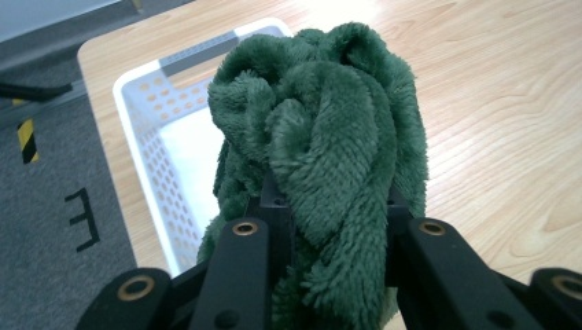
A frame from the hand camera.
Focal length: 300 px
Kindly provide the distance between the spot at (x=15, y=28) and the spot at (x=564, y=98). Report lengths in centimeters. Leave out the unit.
164.6
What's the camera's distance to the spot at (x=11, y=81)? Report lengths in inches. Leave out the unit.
45.4
